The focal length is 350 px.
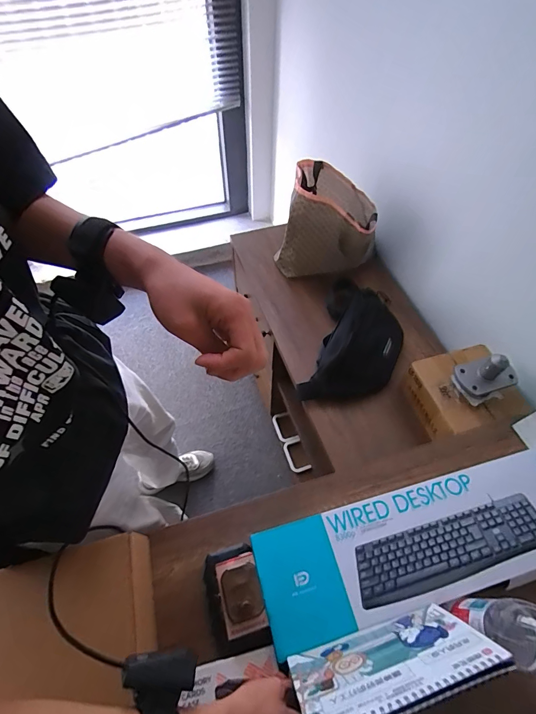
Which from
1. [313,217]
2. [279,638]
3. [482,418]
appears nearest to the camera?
[279,638]

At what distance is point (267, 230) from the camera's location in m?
1.111

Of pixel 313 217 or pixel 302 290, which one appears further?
pixel 302 290

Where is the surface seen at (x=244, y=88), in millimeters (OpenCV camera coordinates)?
(-100, -1157, 1489)

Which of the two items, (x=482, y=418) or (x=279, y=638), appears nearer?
(x=279, y=638)

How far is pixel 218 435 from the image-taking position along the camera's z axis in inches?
54.99

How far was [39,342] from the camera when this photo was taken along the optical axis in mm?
279

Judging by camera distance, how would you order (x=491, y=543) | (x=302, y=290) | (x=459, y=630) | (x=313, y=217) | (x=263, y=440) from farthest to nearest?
(x=263, y=440)
(x=302, y=290)
(x=313, y=217)
(x=491, y=543)
(x=459, y=630)

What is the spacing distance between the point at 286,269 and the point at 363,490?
2.116 ft

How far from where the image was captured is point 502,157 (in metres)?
0.592

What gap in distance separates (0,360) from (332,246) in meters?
0.834

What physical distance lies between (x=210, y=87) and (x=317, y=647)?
1.906 metres

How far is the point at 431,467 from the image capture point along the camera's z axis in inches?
23.60

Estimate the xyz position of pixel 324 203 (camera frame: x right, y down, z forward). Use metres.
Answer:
(0.134, -0.363, 0.819)

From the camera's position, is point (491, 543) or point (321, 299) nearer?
point (491, 543)

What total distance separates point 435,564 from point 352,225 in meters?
0.697

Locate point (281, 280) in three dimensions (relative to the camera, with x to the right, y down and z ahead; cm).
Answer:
(4.0, -22.6, 102.0)

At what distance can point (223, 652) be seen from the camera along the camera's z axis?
466 mm

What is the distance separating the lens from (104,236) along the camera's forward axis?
314mm

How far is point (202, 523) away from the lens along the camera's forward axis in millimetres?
569

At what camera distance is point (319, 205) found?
2.722ft

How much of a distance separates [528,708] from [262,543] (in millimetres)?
403

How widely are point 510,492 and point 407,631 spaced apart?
27.3 centimetres
